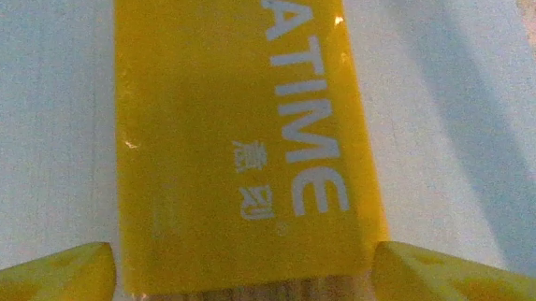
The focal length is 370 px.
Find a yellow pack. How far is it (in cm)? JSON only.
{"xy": [248, 186], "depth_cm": 9.9}
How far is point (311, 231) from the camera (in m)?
0.095
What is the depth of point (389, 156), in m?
0.132
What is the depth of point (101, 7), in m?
0.143
